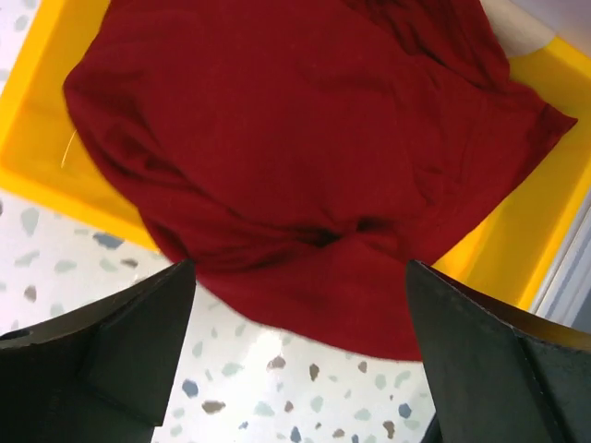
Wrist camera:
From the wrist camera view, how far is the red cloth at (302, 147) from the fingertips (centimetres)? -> ~9.4 cm
